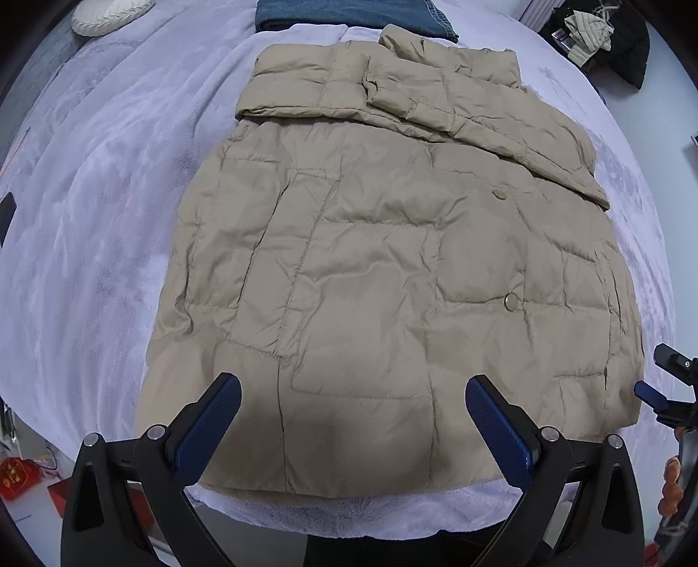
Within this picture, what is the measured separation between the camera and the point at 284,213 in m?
0.194

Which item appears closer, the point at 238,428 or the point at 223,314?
the point at 238,428

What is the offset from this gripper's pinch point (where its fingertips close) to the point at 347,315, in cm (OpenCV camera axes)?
(-0.3, -2.3, 5.2)

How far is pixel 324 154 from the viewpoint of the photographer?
21.0cm

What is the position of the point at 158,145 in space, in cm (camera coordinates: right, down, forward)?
(-21.8, -17.1, 20.9)

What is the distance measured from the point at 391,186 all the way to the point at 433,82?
19.1 cm

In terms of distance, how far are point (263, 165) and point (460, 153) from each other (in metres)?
0.187

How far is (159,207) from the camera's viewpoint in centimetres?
20.5

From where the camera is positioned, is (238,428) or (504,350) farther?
(504,350)

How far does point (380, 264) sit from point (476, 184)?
0.400 ft

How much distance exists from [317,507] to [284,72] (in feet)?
1.371

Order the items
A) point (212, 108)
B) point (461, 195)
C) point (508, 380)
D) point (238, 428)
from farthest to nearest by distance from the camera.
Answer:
point (212, 108) > point (461, 195) > point (508, 380) > point (238, 428)

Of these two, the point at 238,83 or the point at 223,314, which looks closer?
the point at 223,314

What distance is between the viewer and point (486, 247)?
0.636ft

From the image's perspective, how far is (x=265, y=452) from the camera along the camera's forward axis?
0.471ft

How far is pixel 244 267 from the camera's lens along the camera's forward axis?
183 mm

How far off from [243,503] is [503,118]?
1.533ft

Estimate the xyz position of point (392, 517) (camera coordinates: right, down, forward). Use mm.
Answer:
(31, 169, 154)

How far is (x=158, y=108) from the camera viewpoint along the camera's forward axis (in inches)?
8.77

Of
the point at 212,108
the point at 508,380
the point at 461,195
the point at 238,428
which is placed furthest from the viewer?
the point at 212,108

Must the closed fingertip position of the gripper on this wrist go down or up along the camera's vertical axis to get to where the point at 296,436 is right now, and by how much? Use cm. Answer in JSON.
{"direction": "down", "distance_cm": 5.3}

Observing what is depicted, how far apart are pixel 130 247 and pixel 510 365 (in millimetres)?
353

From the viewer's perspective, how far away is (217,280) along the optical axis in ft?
0.580

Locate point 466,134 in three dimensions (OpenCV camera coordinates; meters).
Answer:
(0.122, -0.173, 0.232)

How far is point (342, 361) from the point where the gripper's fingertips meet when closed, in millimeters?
43

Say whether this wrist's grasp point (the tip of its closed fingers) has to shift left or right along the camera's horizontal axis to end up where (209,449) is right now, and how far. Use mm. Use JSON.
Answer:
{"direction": "left", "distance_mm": 48}

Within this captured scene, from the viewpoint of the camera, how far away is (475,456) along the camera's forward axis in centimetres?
15.2
